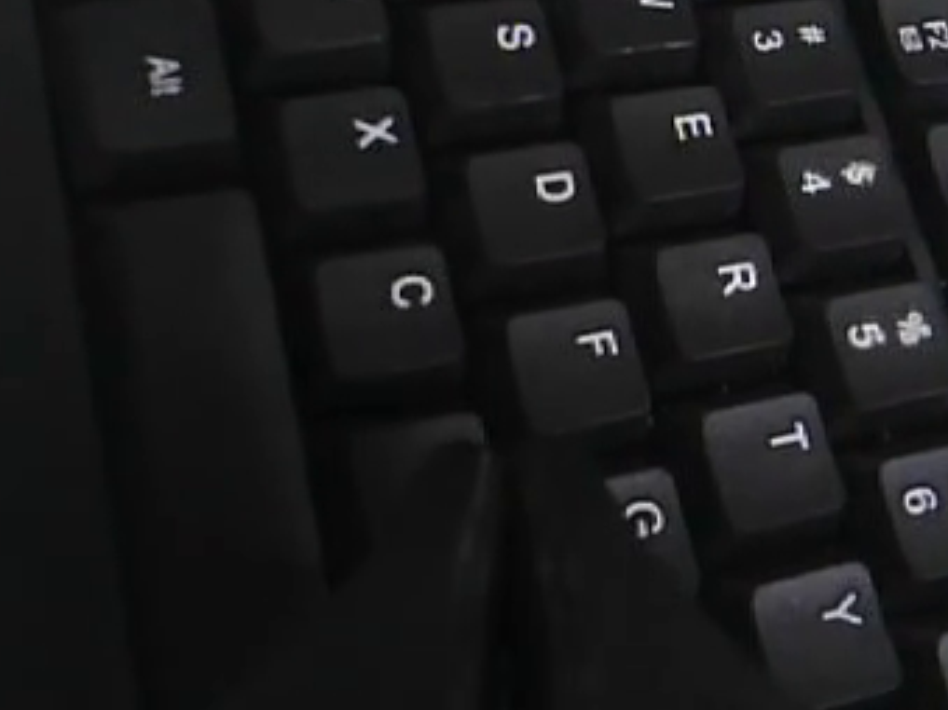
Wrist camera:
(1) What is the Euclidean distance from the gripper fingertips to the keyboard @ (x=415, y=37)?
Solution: I estimate 69 millimetres.
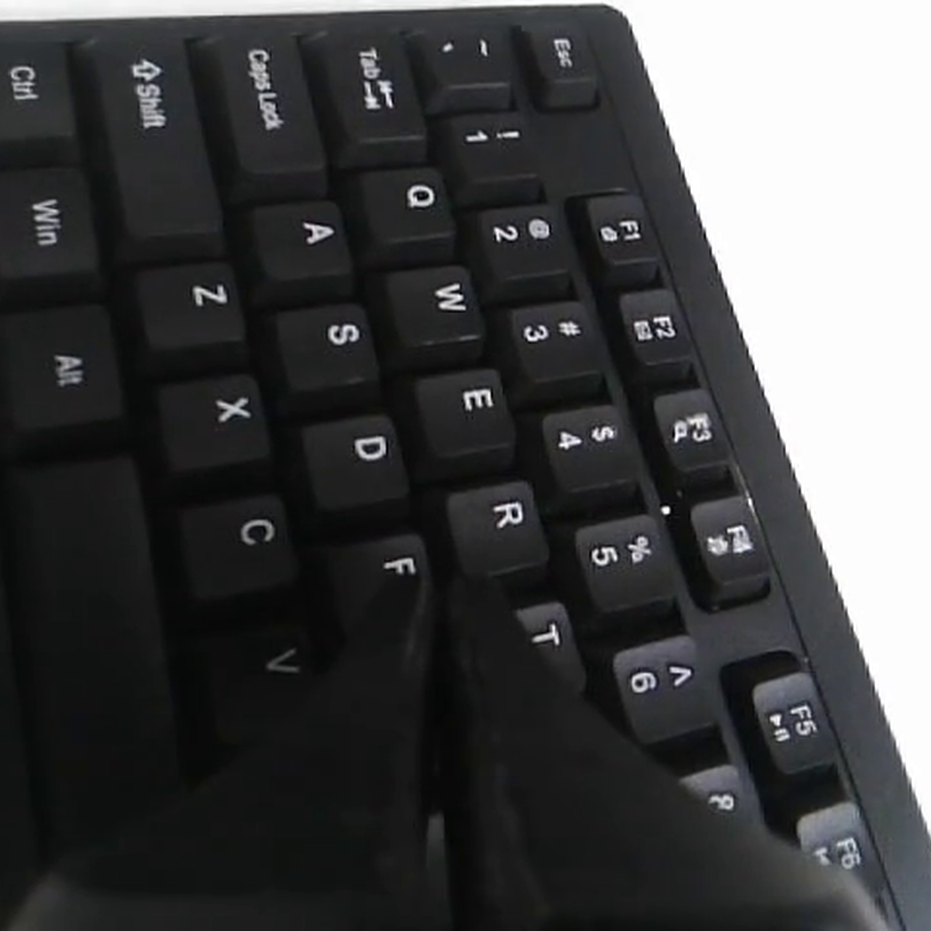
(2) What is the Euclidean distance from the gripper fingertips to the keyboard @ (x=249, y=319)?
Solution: I estimate 65 millimetres.
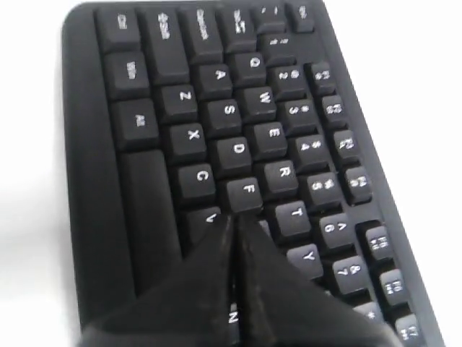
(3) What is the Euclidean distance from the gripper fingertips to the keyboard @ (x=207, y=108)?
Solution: I estimate 71 millimetres.
